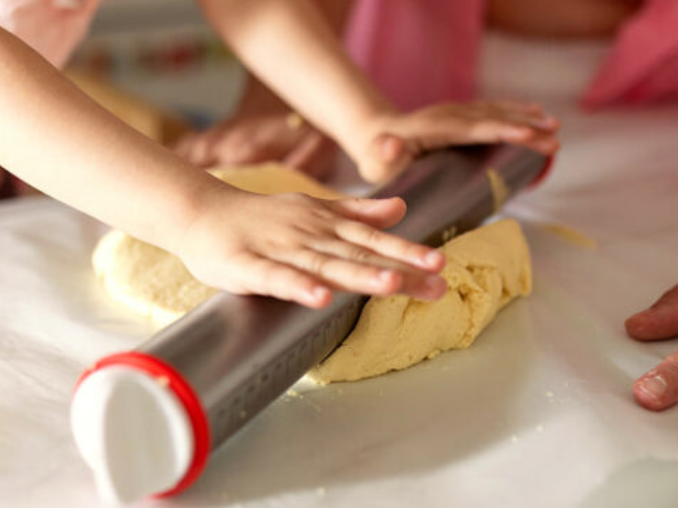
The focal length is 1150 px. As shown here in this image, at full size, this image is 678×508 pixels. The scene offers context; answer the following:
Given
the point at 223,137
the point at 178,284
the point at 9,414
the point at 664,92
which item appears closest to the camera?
the point at 9,414

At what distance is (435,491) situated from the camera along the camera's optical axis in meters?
0.44

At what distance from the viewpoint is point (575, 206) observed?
761 millimetres

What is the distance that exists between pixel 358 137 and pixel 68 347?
25cm

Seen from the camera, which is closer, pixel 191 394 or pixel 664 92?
pixel 191 394

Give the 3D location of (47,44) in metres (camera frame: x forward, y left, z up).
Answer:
(0.76, 0.19, 0.14)

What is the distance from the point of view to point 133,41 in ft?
6.71

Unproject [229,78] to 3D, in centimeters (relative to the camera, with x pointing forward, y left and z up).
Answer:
(221, 21, 34)

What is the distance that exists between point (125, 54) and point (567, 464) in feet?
5.62

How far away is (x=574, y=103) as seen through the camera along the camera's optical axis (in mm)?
1017

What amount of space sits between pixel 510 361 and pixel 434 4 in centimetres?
59

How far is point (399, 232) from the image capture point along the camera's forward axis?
57 centimetres

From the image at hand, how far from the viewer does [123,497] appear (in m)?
0.42

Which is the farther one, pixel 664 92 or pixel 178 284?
pixel 664 92

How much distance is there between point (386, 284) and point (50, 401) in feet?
0.51

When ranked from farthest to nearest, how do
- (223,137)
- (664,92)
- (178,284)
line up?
(664,92), (223,137), (178,284)

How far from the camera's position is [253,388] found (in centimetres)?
45

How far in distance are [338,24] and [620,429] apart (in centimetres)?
60

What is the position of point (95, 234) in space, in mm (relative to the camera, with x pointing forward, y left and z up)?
(696, 145, 12)

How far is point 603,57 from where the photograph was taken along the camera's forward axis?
1.03 meters

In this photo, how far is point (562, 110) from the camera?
0.99 metres

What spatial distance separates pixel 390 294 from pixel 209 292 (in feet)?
0.49
